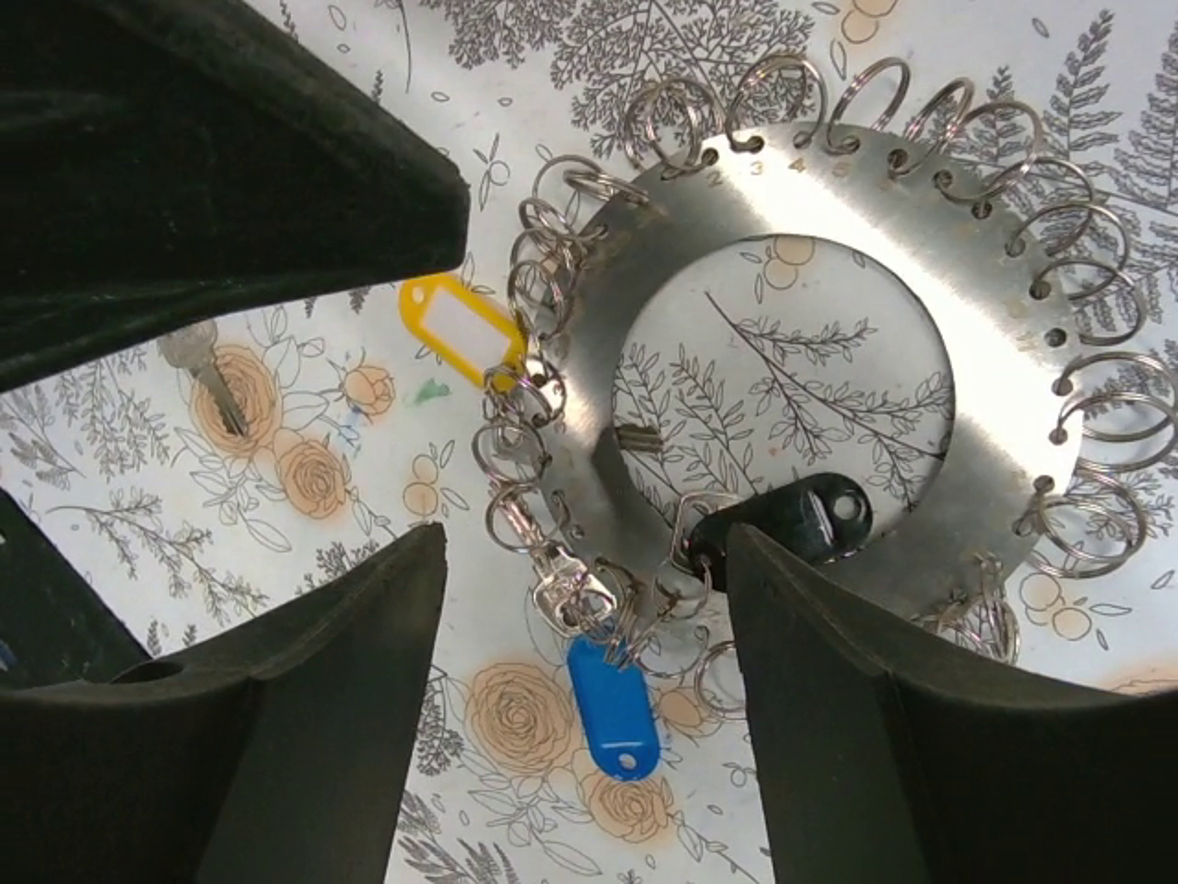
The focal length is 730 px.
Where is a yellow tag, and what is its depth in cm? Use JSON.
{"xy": [455, 321], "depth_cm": 21.7}
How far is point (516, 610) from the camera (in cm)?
22.7
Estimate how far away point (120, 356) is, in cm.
26.7
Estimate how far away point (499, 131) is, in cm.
20.5
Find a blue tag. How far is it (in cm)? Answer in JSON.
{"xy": [612, 695], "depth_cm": 21.7}
